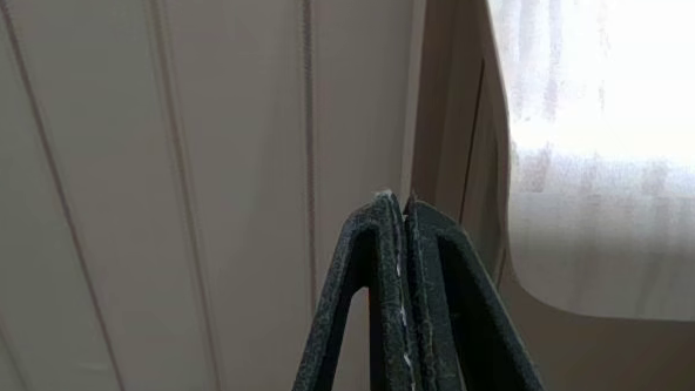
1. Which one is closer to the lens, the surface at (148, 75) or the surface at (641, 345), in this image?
That's the surface at (148, 75).
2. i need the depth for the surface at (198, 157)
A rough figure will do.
The surface at (198, 157) sits about 763 millimetres away.
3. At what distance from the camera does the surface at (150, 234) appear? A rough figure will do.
Maybe 834 millimetres.
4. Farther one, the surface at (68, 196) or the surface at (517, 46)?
The surface at (68, 196), by depth.
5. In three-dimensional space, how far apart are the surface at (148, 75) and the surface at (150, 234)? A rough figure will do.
That's roughly 204 millimetres.
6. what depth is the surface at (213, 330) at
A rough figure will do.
Estimated at 942 millimetres.
